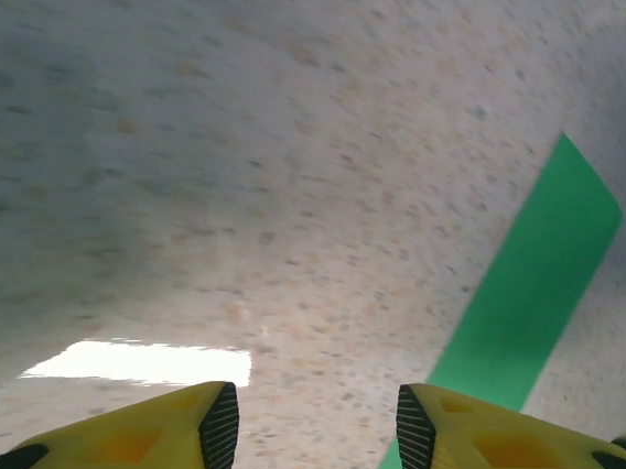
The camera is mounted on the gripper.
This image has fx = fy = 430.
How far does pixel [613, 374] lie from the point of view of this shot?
32.3cm
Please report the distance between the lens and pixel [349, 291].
15.1cm
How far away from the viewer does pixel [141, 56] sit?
9.7cm
